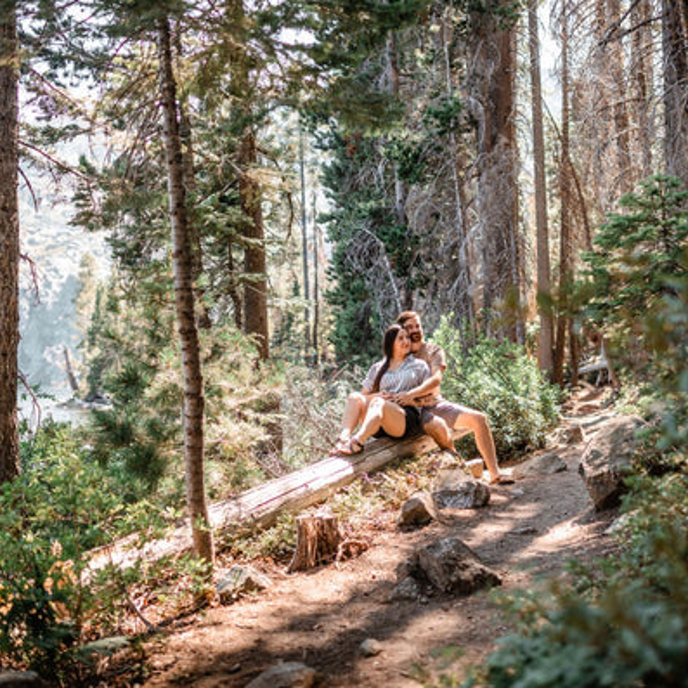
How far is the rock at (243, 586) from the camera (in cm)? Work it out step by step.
Edges: (217, 599), (270, 579)
Actual size ≈ 39.7 cm
Size in pixels = √((270 − 217)² + (599 − 579)²) = 57 px
Focal length ≈ 600 px
Depth = focal length × actual size / size in pixels = 600 × 39.7 / 57 = 417.9 cm
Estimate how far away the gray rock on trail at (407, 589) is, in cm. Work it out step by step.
Edges: (389, 594), (422, 594)
Actual size ≈ 21.9 cm
Size in pixels = 422 − 389 = 33 px
Depth = focal length × actual size / size in pixels = 600 × 21.9 / 33 = 398.2 cm
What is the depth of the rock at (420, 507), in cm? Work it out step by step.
Edges: (399, 511), (437, 511)
Actual size ≈ 33.3 cm
Size in pixels = 437 − 399 = 38 px
Depth = focal length × actual size / size in pixels = 600 × 33.3 / 38 = 525.8 cm
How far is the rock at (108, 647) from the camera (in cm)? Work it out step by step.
Edges: (80, 650), (130, 642)
Actual size ≈ 25.3 cm
Size in pixels = √((130 − 80)² + (650 − 642)²) = 51 px
Depth = focal length × actual size / size in pixels = 600 × 25.3 / 51 = 297.6 cm
